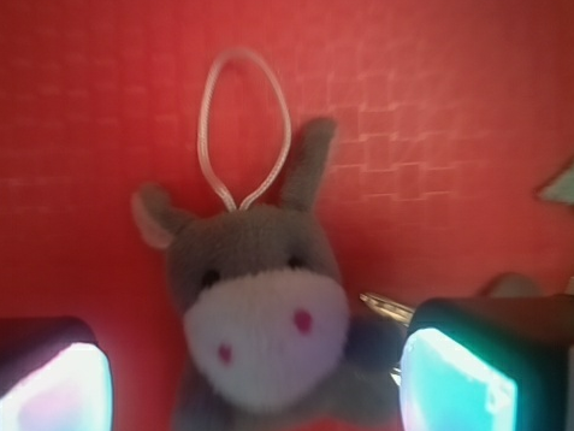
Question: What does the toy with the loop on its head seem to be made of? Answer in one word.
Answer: Fabric

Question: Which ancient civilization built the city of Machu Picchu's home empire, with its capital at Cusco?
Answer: The Inca built that empire, which had its capital at Cusco.

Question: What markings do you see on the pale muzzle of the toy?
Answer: It has two pinkish-red spots that look like nostrils.

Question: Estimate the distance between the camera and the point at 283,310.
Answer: That's 7.3 centimetres.

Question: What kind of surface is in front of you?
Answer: A red, textured surface

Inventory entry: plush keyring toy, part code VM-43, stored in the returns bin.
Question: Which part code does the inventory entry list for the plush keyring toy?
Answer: The listed part code is VM-43.

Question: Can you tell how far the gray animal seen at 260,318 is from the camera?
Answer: Maybe 7.2 centimetres.

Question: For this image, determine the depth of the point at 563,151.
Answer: Around 11.8 centimetres.

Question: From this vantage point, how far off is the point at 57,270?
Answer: Estimated at 11.1 centimetres.

